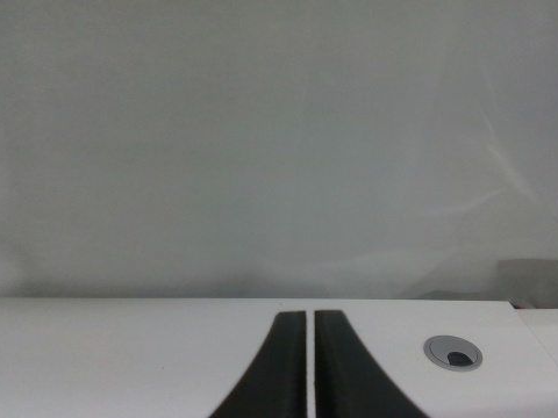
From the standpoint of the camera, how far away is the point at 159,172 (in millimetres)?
568

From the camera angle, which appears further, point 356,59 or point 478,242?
point 478,242

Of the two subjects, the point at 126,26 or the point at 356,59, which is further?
the point at 356,59

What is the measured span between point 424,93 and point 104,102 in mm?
336

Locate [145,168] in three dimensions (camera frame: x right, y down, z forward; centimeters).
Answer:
(-14.2, -4.3, 56.5)

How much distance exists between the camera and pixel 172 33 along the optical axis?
515 millimetres

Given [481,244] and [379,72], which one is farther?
[481,244]

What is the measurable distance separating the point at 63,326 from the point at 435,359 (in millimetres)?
378

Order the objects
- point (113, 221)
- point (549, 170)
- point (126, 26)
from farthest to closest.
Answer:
point (549, 170), point (113, 221), point (126, 26)

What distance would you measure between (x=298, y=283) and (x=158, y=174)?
21.2 centimetres

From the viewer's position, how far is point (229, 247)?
61.2 centimetres

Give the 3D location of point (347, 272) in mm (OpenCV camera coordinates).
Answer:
(83, 78, 641)

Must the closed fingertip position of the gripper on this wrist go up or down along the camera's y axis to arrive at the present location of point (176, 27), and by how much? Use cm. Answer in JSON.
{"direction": "up", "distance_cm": 20.9}

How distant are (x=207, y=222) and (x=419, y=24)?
1.011 ft

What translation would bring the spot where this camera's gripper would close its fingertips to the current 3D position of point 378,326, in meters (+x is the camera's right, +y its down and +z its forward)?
(0.098, 0.095, 0.448)

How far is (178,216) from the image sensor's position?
1.936 ft

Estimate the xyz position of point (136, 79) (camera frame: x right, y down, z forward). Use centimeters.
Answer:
(-14.2, -12.9, 52.8)

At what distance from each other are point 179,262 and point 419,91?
1.086 ft

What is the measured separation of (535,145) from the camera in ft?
2.008

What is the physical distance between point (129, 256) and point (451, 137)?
391mm

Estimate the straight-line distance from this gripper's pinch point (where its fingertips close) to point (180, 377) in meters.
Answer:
0.391

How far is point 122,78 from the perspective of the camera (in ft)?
1.728

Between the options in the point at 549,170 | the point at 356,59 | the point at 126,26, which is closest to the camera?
the point at 126,26

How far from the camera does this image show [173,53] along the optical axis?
0.522 metres

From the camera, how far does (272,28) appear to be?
52.1 centimetres

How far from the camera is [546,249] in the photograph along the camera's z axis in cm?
67.0

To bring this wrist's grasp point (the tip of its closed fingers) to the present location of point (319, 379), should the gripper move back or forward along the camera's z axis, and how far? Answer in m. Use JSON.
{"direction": "back", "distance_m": 0.023}
